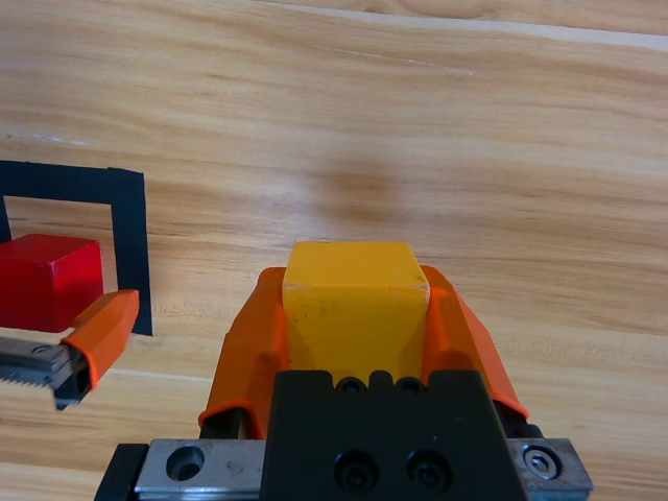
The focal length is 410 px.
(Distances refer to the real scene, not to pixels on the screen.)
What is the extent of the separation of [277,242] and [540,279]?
0.503 feet

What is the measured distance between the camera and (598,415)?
0.874ft

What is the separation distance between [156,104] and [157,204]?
53 mm

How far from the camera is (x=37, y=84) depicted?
0.687ft

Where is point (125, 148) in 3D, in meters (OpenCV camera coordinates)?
(-0.112, -0.060, 0.219)

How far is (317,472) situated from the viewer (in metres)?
0.064

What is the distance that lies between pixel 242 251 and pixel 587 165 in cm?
19.3

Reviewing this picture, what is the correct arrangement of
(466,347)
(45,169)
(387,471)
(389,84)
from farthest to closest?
(45,169) → (389,84) → (466,347) → (387,471)

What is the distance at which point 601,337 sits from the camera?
0.811 feet

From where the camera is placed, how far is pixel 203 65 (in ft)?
0.668

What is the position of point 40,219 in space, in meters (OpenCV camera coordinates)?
(-0.170, -0.023, 0.234)

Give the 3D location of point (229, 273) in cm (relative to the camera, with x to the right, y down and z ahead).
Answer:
(-6.2, 0.9, 24.1)

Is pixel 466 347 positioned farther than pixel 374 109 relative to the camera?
No

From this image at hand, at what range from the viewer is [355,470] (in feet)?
0.223

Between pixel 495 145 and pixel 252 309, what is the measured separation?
0.160 m

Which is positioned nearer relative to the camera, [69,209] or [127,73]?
[127,73]

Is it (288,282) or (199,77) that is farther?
(199,77)

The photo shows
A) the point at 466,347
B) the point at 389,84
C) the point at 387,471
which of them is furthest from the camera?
the point at 389,84

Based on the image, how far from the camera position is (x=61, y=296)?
0.688 feet

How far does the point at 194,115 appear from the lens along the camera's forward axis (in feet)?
0.695

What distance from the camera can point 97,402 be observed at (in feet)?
0.905

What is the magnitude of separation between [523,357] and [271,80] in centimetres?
21.8

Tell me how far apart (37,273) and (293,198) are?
0.134 metres
